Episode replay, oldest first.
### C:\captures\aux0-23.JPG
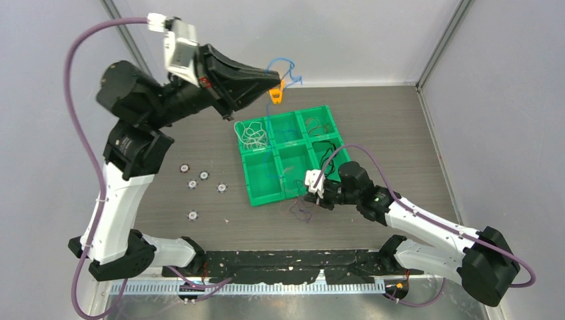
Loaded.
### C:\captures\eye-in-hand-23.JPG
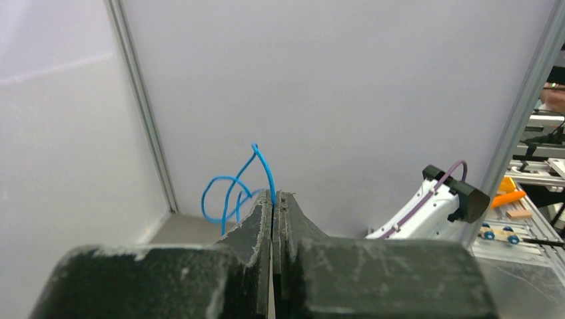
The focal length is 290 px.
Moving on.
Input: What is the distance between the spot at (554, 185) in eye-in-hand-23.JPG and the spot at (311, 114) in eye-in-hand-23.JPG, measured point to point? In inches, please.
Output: Approx. 40.6 inches.
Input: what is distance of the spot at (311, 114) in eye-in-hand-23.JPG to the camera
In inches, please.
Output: Approx. 32.1 inches.
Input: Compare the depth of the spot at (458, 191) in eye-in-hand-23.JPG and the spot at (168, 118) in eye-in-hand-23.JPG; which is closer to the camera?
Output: The spot at (458, 191) in eye-in-hand-23.JPG.
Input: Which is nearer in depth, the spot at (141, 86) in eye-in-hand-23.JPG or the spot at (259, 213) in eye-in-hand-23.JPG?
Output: The spot at (259, 213) in eye-in-hand-23.JPG.
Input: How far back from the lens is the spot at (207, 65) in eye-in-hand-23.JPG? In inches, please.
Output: Approx. 32.0 inches.
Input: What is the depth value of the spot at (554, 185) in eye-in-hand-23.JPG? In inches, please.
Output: Approx. 43.3 inches.
